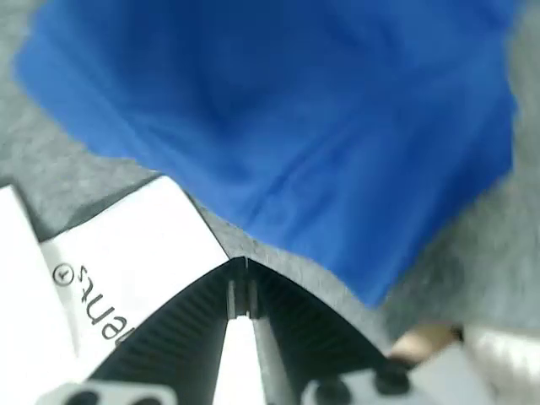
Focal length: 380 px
Q: Estimate depth: the white shirt at (136, 237).
A: 0.194 m
Q: Is it the blue shirt at (321, 110) or the point at (205, 268) that's farther from the camera?
A: The point at (205, 268)
Q: From the camera, how far is the point at (365, 175)?
A: 0.185 m
Q: How far into the scene is the point at (467, 133), counting from the camera?
A: 0.180 m
